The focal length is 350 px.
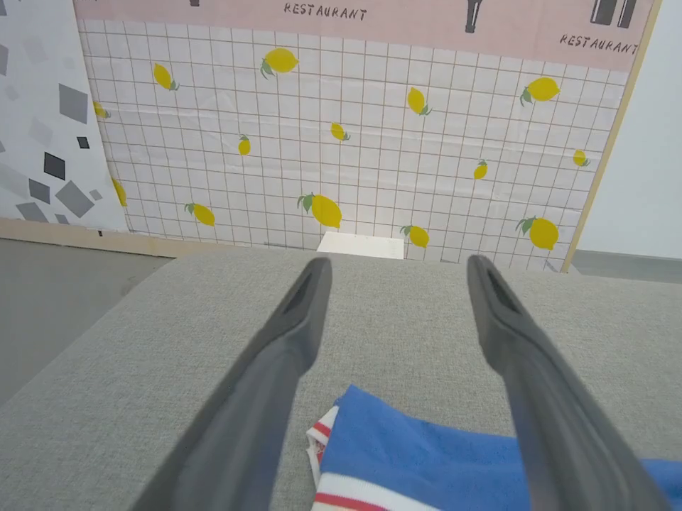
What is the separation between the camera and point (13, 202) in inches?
40.13

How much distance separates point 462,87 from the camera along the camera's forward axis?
690 mm

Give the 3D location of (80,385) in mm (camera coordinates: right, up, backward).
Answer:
(-183, -92, -266)

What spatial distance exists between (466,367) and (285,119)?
686 millimetres

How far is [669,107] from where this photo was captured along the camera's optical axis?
2.504ft

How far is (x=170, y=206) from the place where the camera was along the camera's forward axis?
94.8 centimetres

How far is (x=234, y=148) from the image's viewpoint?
84.0 centimetres

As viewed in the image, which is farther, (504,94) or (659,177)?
(659,177)

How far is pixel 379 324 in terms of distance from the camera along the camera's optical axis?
30.9 centimetres

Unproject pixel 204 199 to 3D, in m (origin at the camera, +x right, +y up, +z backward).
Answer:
(-0.339, 0.142, -0.920)

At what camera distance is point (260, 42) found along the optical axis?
71.7cm

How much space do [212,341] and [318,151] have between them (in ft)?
1.956

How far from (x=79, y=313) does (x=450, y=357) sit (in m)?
0.887

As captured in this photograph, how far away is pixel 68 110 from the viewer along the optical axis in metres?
0.855

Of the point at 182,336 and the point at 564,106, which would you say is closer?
the point at 182,336

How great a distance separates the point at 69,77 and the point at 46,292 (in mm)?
505

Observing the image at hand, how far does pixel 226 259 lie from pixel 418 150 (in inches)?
20.36

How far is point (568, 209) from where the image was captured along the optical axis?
0.769m

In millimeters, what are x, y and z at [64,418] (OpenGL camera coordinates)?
(-177, -105, -242)

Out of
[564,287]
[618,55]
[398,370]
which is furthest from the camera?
[618,55]

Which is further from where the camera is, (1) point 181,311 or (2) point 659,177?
(2) point 659,177

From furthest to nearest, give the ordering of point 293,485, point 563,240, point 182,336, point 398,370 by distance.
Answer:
point 563,240 → point 182,336 → point 398,370 → point 293,485

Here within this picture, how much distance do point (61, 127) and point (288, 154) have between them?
1.798ft
